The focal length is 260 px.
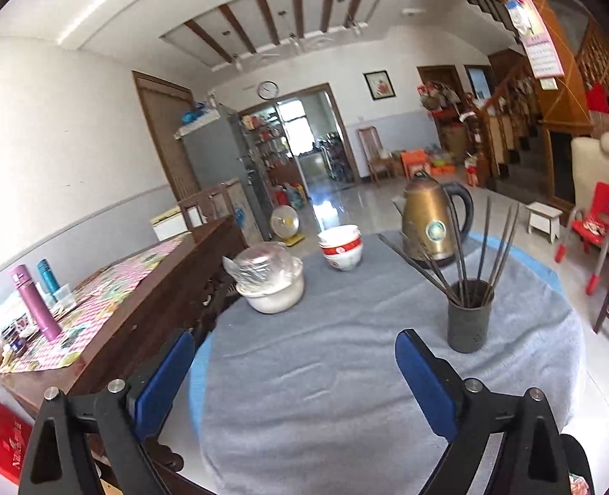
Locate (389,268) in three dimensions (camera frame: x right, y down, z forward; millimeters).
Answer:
(226, 54, 659)

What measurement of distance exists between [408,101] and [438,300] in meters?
4.808

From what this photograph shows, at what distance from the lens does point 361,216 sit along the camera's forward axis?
3.044 m

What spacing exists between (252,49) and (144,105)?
1.953 m

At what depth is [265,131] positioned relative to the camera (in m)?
4.317

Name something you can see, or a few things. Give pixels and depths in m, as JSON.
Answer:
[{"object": "bronze kettle", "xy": [429, 224], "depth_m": 0.558}, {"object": "plastic-wrapped lid", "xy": [270, 281], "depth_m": 0.594}, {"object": "dark wooden sideboard", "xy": [125, 303], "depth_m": 0.470}, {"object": "dark grey utensil holder", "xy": [468, 326], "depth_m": 0.318}]

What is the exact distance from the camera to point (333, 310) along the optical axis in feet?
1.880

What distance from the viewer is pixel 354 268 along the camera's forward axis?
71.2 centimetres

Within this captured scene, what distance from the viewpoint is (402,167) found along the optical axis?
412.0cm

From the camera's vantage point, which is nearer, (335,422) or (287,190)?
(335,422)

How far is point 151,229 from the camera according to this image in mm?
1891

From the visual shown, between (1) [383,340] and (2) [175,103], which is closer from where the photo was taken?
(1) [383,340]

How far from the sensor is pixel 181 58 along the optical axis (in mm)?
2379

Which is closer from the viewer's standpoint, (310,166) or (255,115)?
(255,115)

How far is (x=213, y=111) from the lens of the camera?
8.370ft

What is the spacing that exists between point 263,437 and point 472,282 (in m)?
0.413

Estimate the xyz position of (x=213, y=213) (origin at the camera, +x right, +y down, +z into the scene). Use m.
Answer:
(-0.613, -0.236, 1.674)

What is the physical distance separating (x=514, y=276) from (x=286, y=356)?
53.1cm
